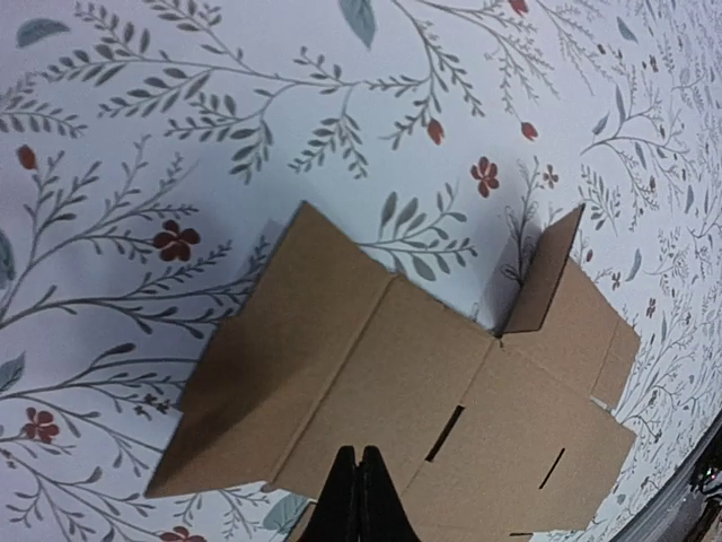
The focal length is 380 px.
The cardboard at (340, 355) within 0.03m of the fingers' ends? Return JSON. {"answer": false}
